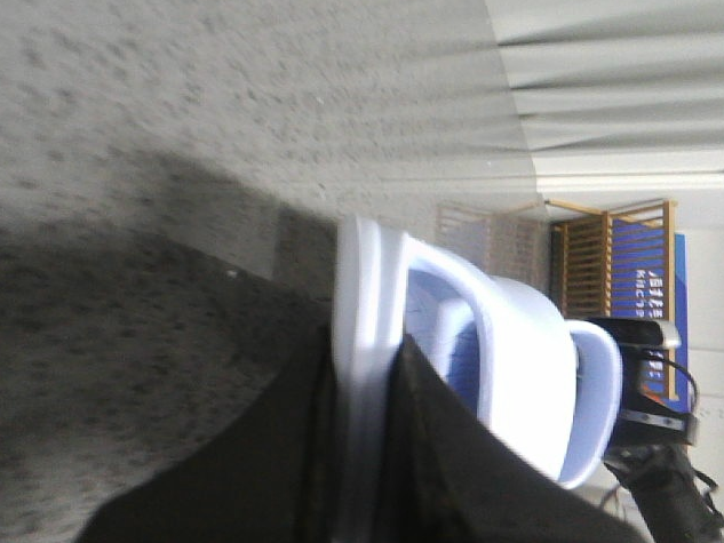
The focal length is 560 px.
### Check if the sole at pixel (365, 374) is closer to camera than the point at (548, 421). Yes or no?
Yes.

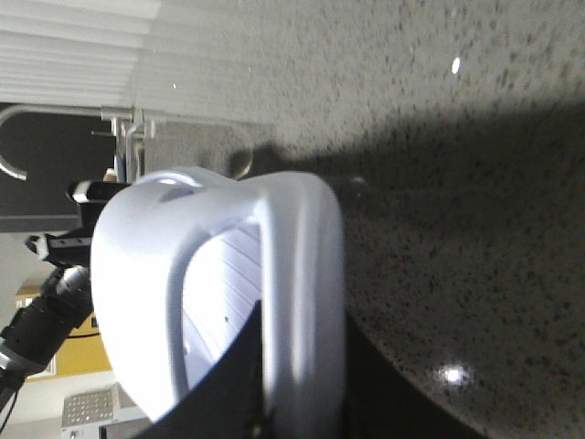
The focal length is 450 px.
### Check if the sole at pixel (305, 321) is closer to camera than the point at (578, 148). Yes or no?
Yes.

